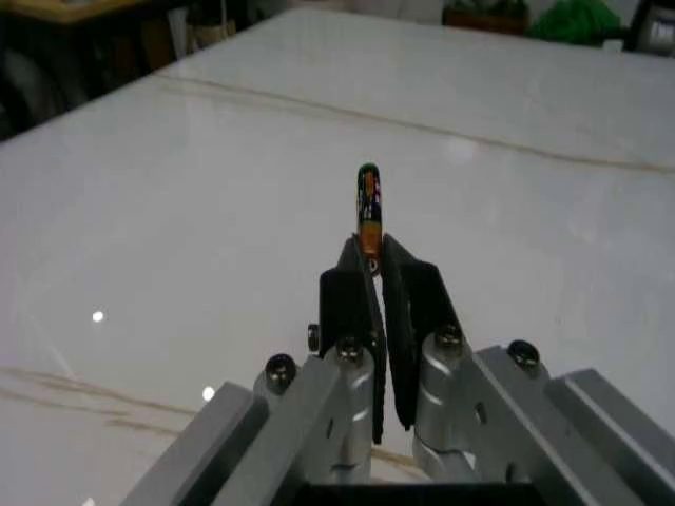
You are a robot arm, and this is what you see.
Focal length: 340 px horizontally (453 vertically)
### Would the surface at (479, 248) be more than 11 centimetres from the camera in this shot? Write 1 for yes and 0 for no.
1

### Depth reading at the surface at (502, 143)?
Relative to the camera, the surface at (502, 143) sits at a depth of 33.7 centimetres.

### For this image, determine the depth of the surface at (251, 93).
In this image, the depth of the surface at (251, 93) is roughly 44.3 centimetres.

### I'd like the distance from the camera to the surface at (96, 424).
The surface at (96, 424) appears at a camera distance of 17.4 centimetres.

